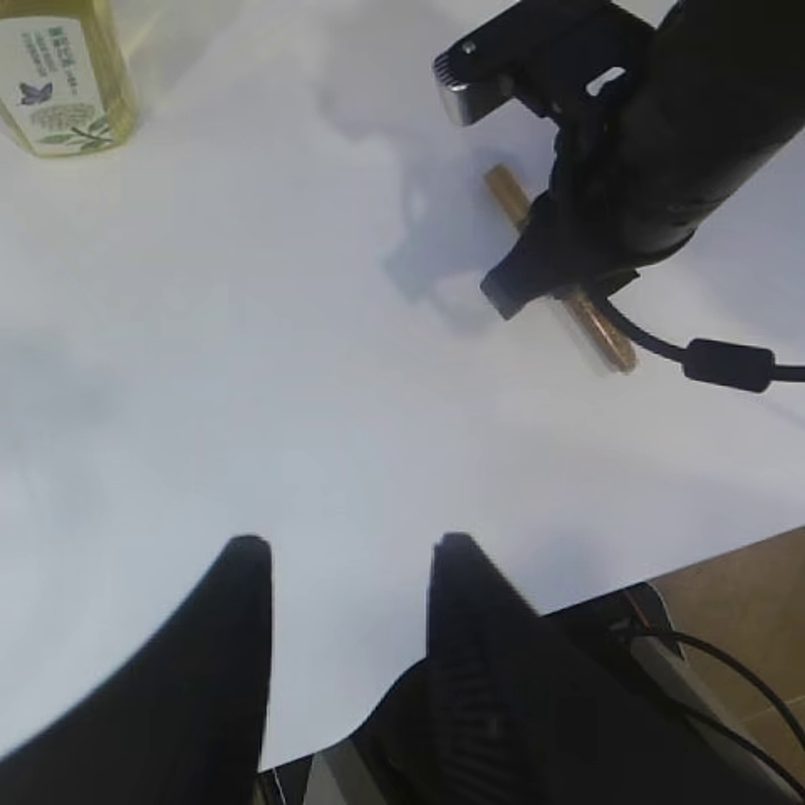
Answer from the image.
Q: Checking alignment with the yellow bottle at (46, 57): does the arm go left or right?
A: left
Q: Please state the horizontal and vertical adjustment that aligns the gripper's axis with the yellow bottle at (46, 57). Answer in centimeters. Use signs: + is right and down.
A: -11.9, -7.2
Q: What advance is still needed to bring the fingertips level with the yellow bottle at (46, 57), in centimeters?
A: 25.0
